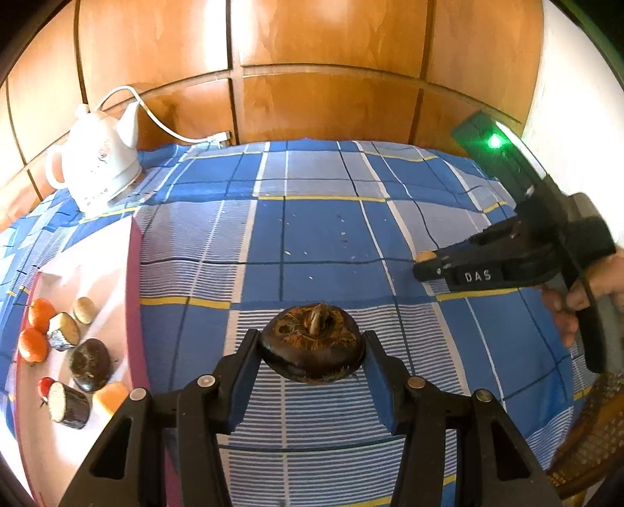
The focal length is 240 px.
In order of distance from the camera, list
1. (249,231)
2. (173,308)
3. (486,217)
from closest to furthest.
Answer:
(173,308) → (249,231) → (486,217)

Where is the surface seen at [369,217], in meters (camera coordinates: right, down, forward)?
(0.069, -0.065, 0.271)

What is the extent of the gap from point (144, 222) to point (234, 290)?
0.176 meters

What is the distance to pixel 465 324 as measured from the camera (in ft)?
0.581

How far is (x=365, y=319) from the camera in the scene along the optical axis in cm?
18.3

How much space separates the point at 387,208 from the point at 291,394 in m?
0.240

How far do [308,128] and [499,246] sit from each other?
0.442 meters

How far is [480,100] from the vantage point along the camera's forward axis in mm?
353

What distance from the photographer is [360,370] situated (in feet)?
0.496

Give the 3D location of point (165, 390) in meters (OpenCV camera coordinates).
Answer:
(-0.101, 0.083, 0.131)

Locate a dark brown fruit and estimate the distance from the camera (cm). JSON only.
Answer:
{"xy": [312, 349], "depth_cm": 9.5}

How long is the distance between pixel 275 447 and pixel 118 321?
0.168 meters

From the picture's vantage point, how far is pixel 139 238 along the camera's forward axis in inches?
8.75

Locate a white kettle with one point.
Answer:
(95, 163)

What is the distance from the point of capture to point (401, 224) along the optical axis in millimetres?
265

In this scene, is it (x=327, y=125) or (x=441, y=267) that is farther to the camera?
(x=327, y=125)

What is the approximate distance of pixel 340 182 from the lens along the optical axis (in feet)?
1.041

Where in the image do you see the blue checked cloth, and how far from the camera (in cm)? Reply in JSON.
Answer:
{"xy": [312, 234], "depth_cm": 24.7}

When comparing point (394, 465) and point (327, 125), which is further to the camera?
point (327, 125)

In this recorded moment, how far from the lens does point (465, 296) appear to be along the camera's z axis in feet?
0.648
